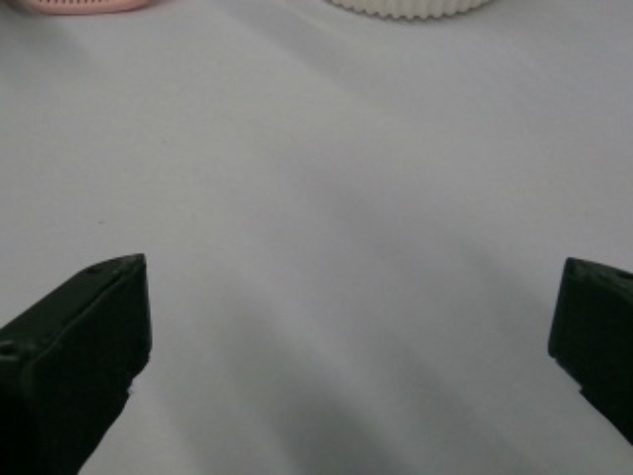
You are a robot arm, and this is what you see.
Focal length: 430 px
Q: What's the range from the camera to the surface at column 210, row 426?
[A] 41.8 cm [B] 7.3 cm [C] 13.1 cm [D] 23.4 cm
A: C
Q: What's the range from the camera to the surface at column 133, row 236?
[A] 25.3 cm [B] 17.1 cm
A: B
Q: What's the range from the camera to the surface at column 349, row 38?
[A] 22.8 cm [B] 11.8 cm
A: A
